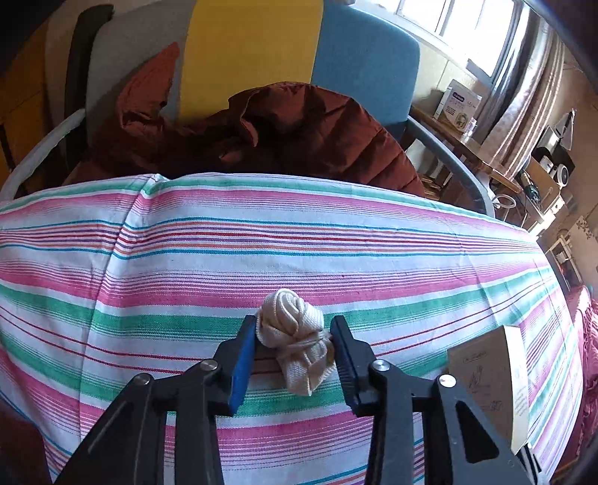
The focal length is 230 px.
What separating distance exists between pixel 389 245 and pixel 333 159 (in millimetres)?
215

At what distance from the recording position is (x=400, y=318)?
0.151 meters

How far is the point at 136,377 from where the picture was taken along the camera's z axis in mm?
62

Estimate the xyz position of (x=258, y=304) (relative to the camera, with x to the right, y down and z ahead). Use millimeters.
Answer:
(-21, 27, 136)

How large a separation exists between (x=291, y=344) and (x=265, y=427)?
4.8cm

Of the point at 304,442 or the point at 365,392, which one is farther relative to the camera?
the point at 304,442

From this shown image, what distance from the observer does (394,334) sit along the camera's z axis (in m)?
0.142

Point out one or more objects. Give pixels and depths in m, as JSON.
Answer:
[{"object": "striped cloth-covered desk", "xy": [336, 243], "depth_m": 0.180}]

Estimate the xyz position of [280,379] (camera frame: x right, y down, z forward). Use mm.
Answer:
(-7, 64, 112)

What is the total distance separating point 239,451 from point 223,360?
2.24 inches

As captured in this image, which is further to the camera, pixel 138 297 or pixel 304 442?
pixel 138 297

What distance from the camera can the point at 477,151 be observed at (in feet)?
2.072

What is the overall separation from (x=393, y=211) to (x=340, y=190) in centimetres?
6.2

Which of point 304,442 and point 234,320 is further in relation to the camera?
point 234,320

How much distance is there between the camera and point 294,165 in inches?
14.05

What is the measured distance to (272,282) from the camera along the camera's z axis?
147 mm

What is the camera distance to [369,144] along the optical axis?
0.335m

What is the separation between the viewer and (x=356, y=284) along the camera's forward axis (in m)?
0.160
